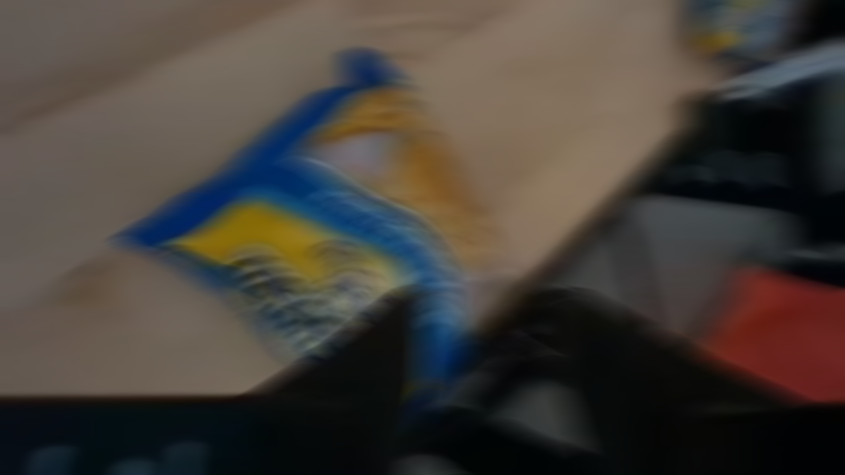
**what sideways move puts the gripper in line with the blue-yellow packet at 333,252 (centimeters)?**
Centering the tool tip on the blue-yellow packet at 333,252 calls for a sideways translation of 5cm left.

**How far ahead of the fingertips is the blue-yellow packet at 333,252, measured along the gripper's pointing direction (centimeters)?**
Along the tool axis, the blue-yellow packet at 333,252 sits beyond the tool tip by 7cm.

